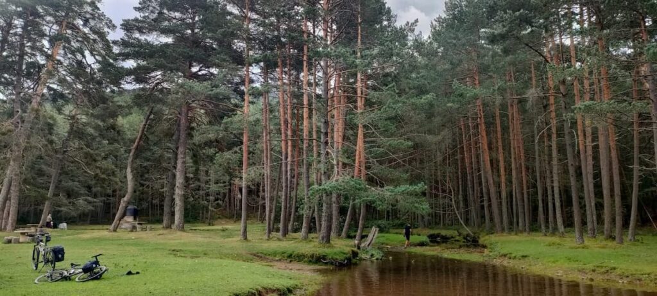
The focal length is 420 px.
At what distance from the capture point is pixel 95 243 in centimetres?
1872

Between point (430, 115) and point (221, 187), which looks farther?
point (221, 187)

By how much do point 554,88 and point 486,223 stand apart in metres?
12.7

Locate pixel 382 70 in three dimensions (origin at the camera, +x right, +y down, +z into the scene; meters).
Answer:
(2.66, -3.86, 21.09)

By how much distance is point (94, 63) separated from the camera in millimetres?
24266

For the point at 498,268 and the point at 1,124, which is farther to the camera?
the point at 1,124

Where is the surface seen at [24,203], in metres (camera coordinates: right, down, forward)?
(-31.88, 5.79, 44.50)

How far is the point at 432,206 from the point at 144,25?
27.4 metres

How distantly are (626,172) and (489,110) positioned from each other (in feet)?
44.4

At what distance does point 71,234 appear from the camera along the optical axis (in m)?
25.0

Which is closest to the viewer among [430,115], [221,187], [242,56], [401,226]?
[242,56]

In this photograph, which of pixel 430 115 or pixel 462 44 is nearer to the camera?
pixel 462 44

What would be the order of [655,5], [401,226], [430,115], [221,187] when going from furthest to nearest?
1. [221,187]
2. [401,226]
3. [430,115]
4. [655,5]

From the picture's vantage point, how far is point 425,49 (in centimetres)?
1855

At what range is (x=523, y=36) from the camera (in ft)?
62.8

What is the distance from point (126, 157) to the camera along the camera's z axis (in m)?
47.0

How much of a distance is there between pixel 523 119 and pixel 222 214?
42919mm

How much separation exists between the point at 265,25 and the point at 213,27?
6.36m

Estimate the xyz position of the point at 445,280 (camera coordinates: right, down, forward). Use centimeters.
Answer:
(378, 429, 1370)

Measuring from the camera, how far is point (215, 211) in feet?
183

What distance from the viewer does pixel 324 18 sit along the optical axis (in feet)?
65.9

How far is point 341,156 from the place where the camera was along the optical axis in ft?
58.4

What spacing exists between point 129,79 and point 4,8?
708 cm
